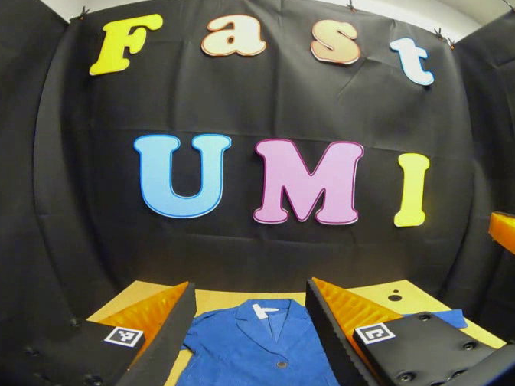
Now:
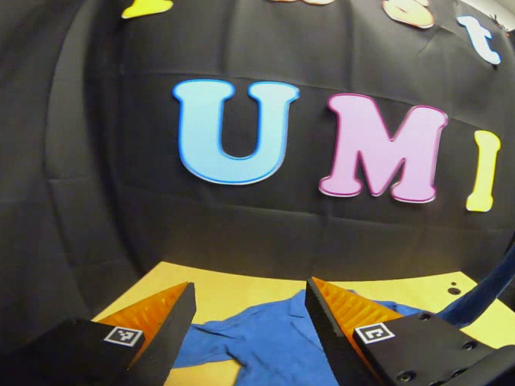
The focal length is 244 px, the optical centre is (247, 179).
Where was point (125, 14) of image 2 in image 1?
[91, 70]
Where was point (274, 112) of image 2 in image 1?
[212, 160]
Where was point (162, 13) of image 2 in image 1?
[121, 71]
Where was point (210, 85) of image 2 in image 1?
[161, 139]
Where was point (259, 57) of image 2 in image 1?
[199, 112]
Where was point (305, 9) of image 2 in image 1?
[239, 61]
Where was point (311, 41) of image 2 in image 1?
[241, 95]
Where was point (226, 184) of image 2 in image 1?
[179, 218]
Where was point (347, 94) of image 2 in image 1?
[271, 139]
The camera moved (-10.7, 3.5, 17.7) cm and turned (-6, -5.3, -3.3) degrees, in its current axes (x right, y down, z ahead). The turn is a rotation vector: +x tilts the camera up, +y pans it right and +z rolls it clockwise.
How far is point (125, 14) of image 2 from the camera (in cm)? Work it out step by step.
Same point in image 1: (91, 70)
Lens distortion: too large to triangulate
Depth by eye ≈ 60.4 cm
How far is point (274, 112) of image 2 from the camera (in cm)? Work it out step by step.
Same point in image 1: (212, 160)
Lens distortion: too large to triangulate
Depth by eye ≈ 62.5 cm
